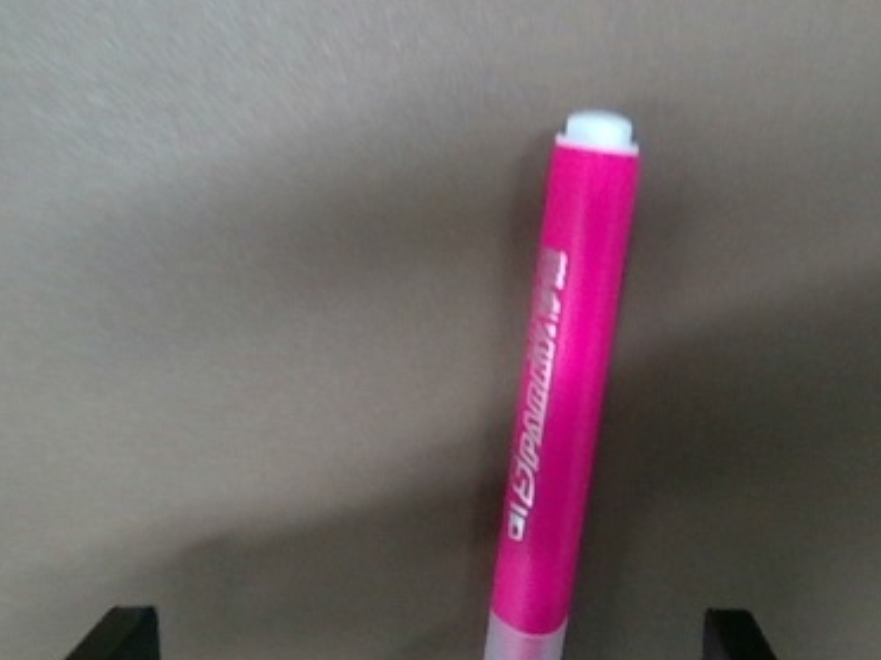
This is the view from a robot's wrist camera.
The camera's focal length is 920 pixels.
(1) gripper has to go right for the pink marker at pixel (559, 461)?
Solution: yes
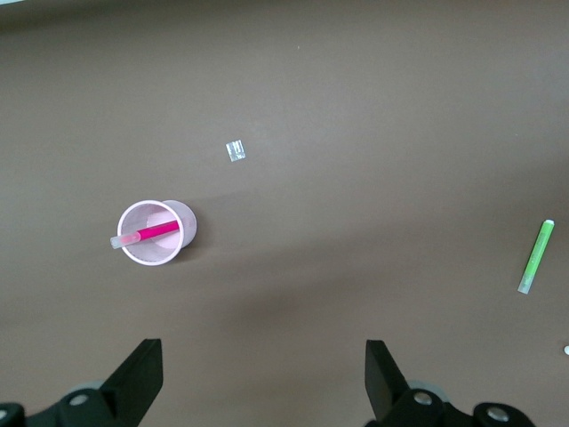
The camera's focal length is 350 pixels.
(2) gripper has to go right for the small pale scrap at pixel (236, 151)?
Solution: no
